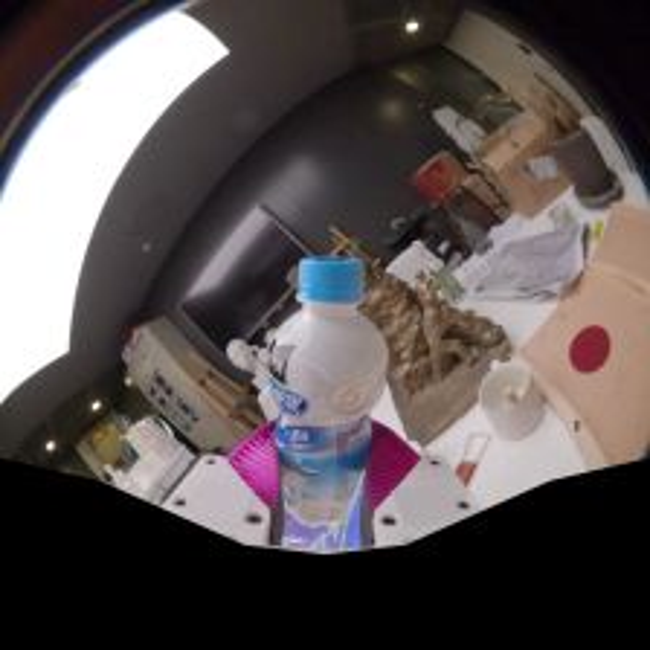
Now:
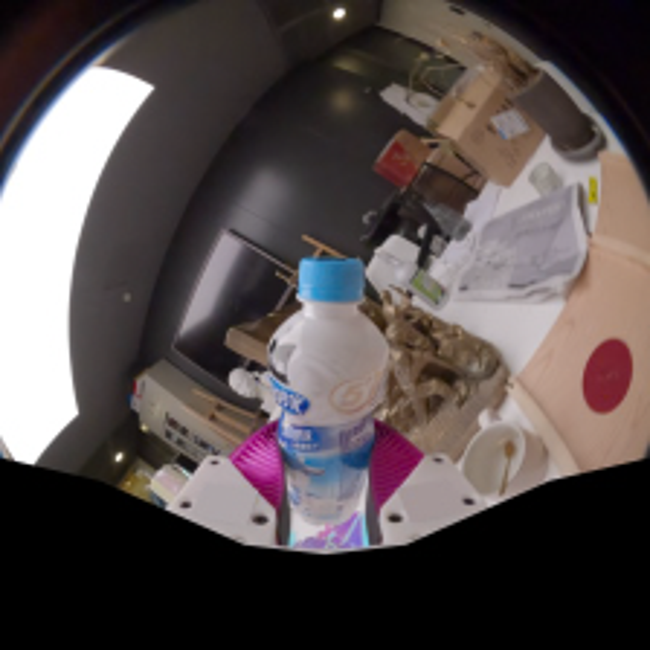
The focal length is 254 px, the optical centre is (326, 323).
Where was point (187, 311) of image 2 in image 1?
[201, 274]
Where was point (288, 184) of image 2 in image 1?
[327, 175]
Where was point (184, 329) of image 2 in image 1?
[193, 291]
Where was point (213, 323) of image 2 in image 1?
[223, 291]
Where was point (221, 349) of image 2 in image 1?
[226, 318]
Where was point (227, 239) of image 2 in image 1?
[258, 212]
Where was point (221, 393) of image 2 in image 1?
[216, 361]
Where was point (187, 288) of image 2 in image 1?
[206, 252]
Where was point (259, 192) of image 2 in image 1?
[298, 177]
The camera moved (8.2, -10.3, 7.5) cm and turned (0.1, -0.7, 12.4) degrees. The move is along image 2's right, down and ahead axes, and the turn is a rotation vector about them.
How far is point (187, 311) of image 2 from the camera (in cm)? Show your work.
Same point in image 1: (201, 274)
Lens distortion: too large to triangulate
Estimated depth ≈ 241.9 cm
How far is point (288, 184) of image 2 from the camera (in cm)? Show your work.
Same point in image 1: (327, 175)
Lens distortion: too large to triangulate
Estimated depth ≈ 207.9 cm
